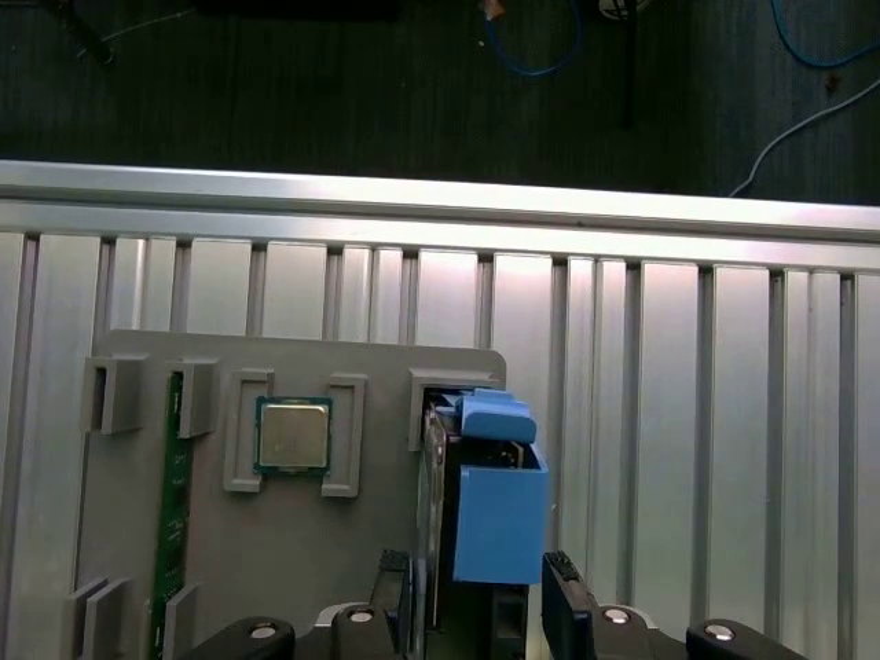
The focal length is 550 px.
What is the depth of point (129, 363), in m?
0.259
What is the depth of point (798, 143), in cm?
112.5
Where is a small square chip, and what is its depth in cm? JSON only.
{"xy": [292, 425], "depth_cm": 25.9}
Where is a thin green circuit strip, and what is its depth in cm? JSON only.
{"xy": [169, 576], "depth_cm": 25.2}
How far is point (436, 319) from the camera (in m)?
0.283
